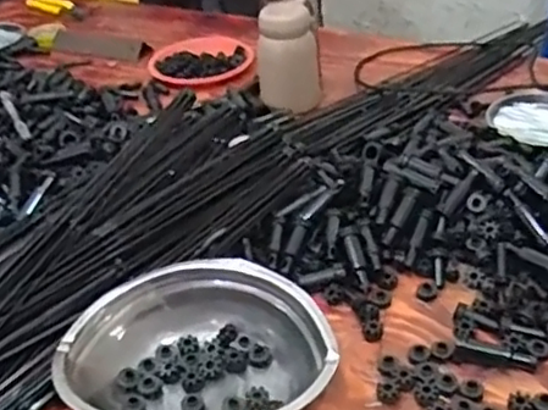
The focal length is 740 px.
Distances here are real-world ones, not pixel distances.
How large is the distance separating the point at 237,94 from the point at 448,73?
1.044ft

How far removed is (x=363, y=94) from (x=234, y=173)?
0.332 m

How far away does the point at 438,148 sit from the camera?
85.4 cm

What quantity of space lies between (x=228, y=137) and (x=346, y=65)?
41.1cm

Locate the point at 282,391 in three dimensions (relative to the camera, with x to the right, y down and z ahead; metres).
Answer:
(0.007, 0.153, 0.608)

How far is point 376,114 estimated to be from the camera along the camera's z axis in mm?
997

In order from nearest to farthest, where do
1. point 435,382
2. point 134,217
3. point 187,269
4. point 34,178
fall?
1. point 435,382
2. point 187,269
3. point 134,217
4. point 34,178

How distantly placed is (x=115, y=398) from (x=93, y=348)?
46 millimetres

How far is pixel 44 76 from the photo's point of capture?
3.834 feet

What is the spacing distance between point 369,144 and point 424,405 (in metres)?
0.350

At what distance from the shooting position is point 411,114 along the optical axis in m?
0.989

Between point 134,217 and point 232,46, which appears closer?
point 134,217

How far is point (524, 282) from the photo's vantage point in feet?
2.238

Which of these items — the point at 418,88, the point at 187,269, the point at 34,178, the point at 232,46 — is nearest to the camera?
the point at 187,269

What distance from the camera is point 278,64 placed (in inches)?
40.12

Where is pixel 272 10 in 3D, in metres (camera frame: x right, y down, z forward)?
(-0.002, -0.264, 1.003)

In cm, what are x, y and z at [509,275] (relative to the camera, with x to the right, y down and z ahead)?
(22.2, 6.6, 69.1)

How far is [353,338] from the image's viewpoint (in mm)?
662

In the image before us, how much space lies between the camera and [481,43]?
1.201 m

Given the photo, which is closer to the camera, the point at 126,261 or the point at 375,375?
the point at 375,375

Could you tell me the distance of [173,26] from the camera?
4.512 feet

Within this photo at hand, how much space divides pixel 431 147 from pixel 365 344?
30.3cm

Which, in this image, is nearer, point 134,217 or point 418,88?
point 134,217
